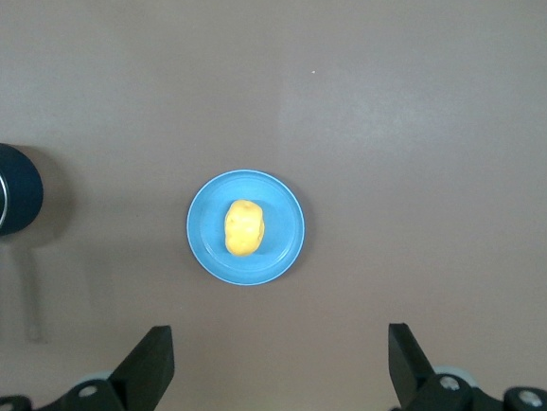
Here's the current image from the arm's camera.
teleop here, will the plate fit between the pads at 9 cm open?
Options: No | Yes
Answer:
No
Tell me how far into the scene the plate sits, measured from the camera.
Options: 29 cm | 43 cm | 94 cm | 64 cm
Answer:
64 cm
